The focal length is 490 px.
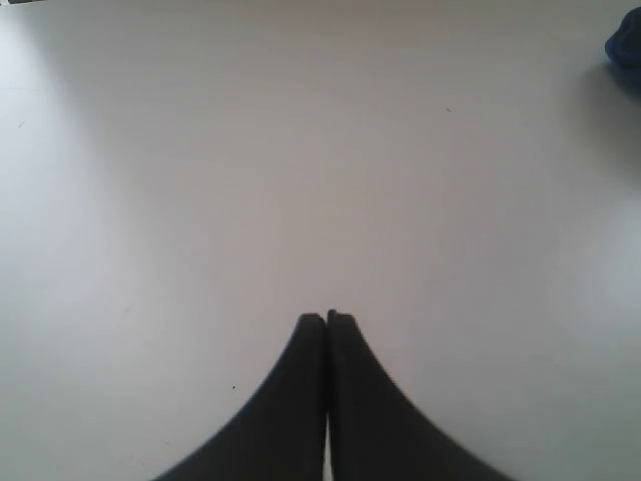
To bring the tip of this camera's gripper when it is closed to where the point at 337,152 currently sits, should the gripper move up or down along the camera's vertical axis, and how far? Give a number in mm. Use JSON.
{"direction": "up", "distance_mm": 82}

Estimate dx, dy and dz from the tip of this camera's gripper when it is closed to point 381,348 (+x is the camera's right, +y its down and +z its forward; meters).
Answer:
(0.030, 0.035, 0.133)

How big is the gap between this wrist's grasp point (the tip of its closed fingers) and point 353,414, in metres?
0.044

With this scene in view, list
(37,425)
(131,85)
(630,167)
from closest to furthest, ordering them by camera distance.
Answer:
(37,425) → (630,167) → (131,85)

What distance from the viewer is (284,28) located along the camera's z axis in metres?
0.543

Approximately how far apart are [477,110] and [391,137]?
0.078 metres

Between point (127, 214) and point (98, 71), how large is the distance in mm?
227

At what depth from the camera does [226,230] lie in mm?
324

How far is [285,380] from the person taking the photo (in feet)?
0.280

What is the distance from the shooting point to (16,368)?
260 mm

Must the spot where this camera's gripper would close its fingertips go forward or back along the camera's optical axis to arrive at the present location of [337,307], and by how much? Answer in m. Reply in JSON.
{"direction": "forward", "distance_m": 0.154}

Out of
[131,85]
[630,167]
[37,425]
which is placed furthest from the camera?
[131,85]

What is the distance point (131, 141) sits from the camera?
0.405 meters

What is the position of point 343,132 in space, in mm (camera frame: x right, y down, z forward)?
(20, -69, 398)

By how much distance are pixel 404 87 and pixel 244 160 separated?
0.533 feet

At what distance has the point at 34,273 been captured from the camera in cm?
30.9

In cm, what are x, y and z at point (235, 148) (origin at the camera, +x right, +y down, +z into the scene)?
(-6.5, -5.5, 39.1)

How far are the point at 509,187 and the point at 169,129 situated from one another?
0.271 metres

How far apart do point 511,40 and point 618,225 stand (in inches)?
9.85

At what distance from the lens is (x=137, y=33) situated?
550 mm

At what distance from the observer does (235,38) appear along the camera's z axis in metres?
0.533

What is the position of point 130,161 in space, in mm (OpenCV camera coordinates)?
(-147, -44, 387)

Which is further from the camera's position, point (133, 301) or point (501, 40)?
point (501, 40)

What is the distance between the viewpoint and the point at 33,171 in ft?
1.260

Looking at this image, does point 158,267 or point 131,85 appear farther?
point 131,85

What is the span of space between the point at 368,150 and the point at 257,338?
17.8 cm

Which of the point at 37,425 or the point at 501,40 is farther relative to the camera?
the point at 501,40
